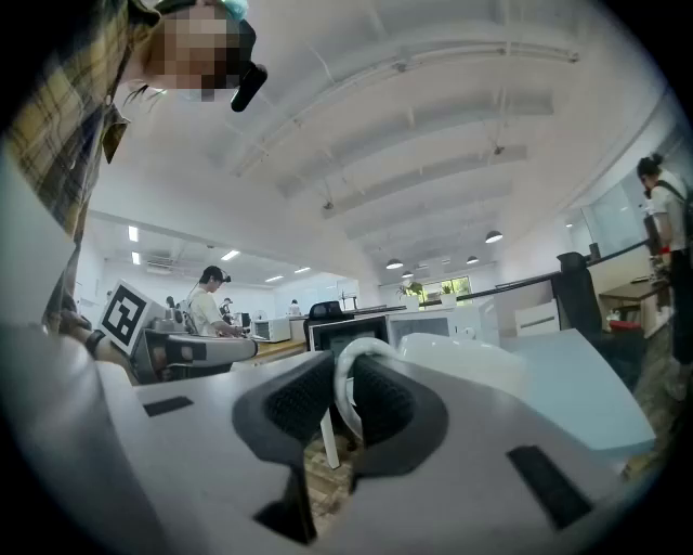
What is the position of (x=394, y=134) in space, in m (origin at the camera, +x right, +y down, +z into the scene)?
(0.789, -2.316, 2.186)

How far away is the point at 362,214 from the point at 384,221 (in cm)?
80.5

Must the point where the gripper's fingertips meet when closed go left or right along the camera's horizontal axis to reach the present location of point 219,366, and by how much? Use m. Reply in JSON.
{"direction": "left", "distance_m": 0.144}

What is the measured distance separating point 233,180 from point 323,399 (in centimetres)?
345.1

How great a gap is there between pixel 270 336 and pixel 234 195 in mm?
2457

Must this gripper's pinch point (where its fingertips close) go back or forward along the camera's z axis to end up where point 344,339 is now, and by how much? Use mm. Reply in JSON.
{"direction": "forward", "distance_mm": 546}

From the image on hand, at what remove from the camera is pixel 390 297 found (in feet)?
20.428

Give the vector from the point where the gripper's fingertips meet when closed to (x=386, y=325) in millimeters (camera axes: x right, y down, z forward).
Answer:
(188, 191, 628)

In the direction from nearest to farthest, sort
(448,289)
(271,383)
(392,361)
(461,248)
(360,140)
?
(271,383)
(392,361)
(448,289)
(360,140)
(461,248)

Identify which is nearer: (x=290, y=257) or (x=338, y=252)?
(x=290, y=257)

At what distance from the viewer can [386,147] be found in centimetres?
240.2

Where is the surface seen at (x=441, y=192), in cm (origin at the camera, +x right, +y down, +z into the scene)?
(240.6, -208.4, 360.1)

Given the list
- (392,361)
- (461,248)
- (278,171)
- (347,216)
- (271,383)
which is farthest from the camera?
(461,248)

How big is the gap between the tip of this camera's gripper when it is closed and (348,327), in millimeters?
585

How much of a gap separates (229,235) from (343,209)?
279.9 cm

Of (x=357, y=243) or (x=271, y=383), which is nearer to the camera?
(x=271, y=383)

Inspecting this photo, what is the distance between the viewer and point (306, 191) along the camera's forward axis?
325.0 centimetres

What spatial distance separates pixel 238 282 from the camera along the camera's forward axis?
16.351 ft

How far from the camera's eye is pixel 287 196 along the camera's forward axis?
130.49 inches

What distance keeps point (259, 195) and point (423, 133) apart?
10.409 ft

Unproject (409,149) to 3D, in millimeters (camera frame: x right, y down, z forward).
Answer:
(1163, -2323, 2501)

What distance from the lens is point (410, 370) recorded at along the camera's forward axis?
0.078m

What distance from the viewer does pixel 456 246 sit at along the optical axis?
213.20 inches

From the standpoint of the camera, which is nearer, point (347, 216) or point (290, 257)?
point (290, 257)

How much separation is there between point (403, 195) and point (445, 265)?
3525 millimetres

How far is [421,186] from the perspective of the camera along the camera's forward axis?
3476 millimetres

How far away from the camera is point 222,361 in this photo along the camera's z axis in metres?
0.146
